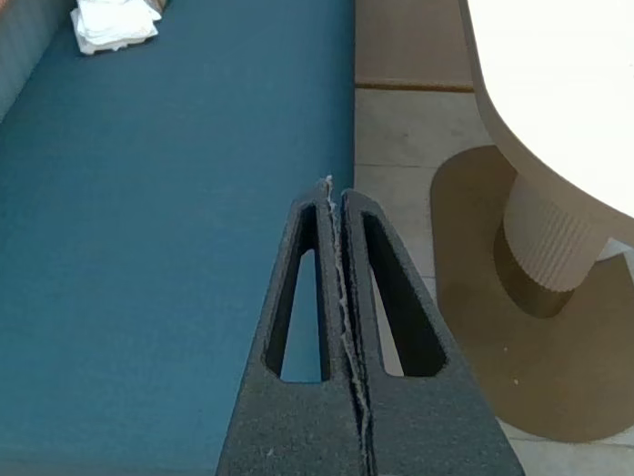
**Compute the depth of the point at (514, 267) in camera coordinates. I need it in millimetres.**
1162

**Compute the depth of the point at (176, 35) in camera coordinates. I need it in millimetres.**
1009

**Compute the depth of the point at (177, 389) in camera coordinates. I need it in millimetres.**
586

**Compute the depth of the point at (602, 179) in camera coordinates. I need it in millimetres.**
357

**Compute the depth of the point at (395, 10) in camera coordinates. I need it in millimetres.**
1558

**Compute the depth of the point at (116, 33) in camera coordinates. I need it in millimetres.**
976

